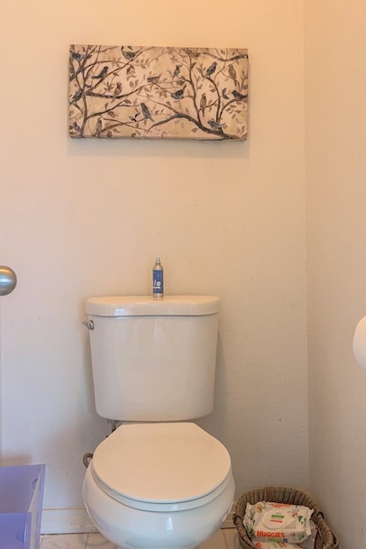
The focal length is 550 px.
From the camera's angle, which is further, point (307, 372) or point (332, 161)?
point (307, 372)

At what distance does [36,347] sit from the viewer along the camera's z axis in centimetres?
187

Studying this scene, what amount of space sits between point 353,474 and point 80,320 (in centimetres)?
99

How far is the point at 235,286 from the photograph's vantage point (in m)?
1.90

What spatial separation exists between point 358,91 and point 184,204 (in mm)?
699

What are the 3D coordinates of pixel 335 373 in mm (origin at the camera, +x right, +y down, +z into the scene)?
(453, 294, 1600)

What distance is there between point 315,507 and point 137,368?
2.37ft

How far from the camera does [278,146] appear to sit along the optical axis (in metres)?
1.90

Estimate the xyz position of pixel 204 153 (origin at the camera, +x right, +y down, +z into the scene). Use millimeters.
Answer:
(73, -410, 1887)

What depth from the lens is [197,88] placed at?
1843 millimetres

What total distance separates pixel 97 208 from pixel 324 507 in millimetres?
1225

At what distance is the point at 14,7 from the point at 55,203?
2.13ft

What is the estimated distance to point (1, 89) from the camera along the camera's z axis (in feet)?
6.10

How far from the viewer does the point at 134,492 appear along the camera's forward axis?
1159mm

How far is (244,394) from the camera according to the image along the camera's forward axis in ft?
6.25

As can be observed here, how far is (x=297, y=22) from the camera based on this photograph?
6.23 ft

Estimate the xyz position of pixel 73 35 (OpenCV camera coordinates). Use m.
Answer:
(-0.36, -0.79, 1.87)

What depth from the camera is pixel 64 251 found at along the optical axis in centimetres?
187

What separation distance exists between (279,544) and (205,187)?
3.77ft
